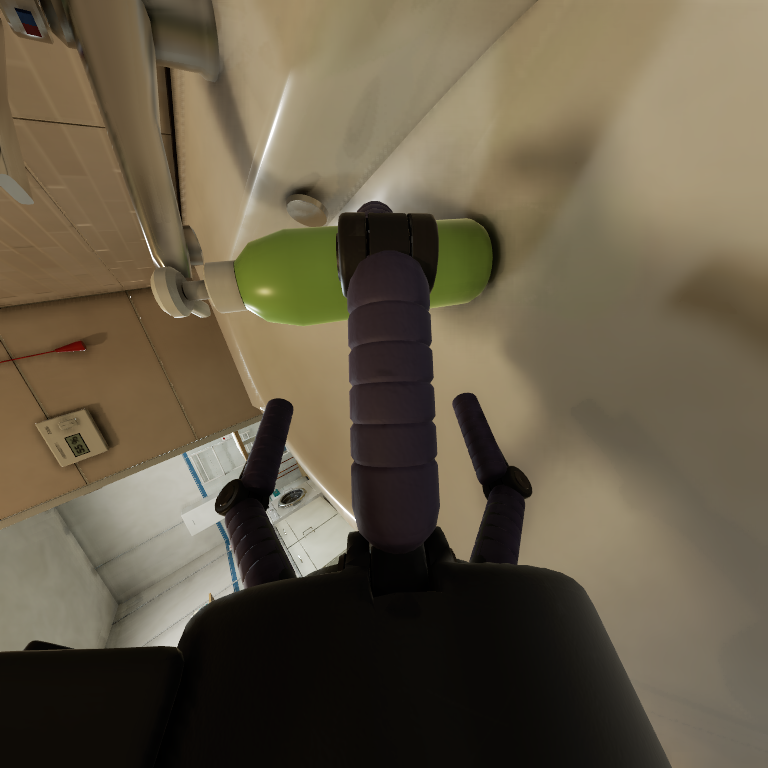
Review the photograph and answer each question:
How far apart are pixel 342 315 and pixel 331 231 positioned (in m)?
0.044

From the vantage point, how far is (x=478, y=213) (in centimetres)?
18.1

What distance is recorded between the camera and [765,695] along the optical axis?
81 mm

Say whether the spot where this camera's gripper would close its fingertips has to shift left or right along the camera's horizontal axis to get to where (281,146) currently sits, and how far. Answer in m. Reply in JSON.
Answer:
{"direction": "left", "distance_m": 0.057}

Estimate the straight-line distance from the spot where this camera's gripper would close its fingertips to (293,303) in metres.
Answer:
0.056

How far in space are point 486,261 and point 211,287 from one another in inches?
6.13

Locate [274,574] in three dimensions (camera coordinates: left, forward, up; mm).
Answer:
(32, 80, -56)

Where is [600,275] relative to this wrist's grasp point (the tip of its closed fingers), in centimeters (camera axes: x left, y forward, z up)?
(-11.0, 0.3, 4.2)

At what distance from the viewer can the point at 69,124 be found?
0.891 ft

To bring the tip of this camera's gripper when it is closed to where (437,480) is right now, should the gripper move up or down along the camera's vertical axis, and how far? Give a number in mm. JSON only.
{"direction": "down", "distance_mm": 26}

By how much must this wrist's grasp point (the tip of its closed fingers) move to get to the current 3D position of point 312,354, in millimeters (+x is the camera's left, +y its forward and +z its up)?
(108, 301, 35)

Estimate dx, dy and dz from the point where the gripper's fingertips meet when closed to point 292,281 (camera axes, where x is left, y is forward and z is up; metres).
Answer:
(0.042, 0.009, 0.041)

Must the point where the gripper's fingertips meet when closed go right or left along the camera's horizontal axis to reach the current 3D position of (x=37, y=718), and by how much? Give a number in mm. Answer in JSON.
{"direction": "left", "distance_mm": 29}

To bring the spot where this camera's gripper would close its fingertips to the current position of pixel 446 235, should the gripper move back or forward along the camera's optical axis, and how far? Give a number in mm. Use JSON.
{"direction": "forward", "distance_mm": 29}

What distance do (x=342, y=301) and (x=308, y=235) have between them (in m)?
0.037

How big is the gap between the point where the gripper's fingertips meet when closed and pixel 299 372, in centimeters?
35.1

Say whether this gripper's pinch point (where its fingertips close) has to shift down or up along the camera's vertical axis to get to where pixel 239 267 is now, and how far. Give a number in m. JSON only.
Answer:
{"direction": "up", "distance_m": 0.049}

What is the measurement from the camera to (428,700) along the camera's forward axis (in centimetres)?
2.7

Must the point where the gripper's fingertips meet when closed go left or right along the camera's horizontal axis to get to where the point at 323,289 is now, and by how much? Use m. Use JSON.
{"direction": "left", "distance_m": 0.028}

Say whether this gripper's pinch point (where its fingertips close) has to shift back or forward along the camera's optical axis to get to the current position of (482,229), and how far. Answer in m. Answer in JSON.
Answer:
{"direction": "forward", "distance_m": 0.036}
